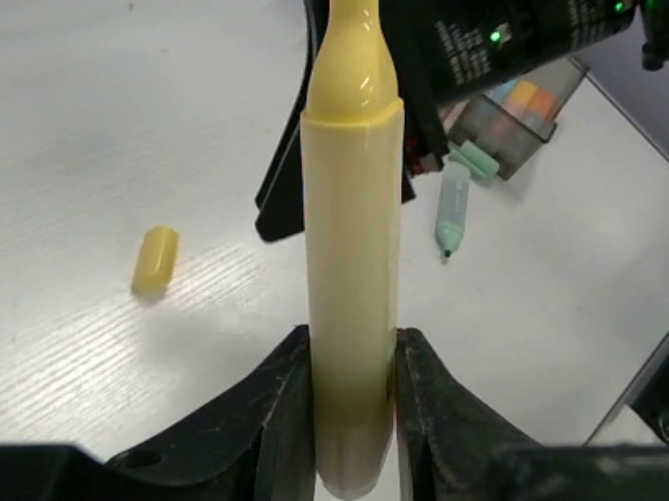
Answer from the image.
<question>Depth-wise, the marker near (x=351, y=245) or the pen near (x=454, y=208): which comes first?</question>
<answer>the marker</answer>
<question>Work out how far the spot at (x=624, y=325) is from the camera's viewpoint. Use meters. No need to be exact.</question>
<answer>0.56 meters</answer>
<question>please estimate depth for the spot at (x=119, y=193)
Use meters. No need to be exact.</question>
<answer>0.45 meters</answer>
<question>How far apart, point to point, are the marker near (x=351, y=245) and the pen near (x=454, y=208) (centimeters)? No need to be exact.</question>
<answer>45 centimeters</answer>
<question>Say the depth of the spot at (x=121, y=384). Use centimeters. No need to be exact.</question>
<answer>38 centimeters</answer>
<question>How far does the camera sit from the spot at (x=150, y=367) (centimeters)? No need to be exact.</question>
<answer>39 centimeters</answer>
